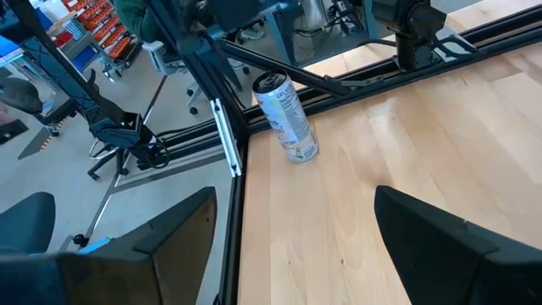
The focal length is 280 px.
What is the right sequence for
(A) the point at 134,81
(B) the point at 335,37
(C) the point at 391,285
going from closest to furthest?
1. (C) the point at 391,285
2. (B) the point at 335,37
3. (A) the point at 134,81

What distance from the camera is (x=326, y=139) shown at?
490mm

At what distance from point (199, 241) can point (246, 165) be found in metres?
0.45

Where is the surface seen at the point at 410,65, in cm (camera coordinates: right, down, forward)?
(25.0, -15.4, 49.1)

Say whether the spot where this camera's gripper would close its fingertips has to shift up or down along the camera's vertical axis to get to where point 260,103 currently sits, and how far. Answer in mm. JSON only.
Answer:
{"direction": "up", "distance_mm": 88}

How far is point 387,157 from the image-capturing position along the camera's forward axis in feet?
1.35

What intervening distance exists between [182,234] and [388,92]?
51.3cm

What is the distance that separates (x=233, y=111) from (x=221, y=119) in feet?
0.12

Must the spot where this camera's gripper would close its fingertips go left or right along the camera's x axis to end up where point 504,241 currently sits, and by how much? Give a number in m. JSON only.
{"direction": "right", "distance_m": 0.044}

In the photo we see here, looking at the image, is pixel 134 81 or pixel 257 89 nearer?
pixel 257 89

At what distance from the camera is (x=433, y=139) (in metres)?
0.40

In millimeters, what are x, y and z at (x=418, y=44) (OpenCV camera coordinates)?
(250, -181, 463)

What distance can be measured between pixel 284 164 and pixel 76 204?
8.027 ft

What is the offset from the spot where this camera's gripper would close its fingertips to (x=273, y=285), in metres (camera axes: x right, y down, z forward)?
(-0.008, 0.153, 0.243)

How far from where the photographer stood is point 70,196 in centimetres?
240.8

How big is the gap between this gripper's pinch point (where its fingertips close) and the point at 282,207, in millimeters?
328

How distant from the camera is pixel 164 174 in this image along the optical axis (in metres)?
2.05

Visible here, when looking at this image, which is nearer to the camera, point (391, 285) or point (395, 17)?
point (391, 285)

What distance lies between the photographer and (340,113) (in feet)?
1.71

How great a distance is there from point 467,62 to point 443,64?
0.04m

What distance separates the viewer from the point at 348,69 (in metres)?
0.60

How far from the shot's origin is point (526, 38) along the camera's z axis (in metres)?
0.45

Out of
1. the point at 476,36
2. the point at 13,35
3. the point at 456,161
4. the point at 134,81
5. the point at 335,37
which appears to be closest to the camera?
the point at 456,161

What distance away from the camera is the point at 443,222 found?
0.07m

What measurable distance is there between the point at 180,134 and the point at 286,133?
1.122 ft

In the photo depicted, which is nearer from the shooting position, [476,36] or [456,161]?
[456,161]

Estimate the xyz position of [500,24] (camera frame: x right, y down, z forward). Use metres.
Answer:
(0.402, -0.221, 0.477)
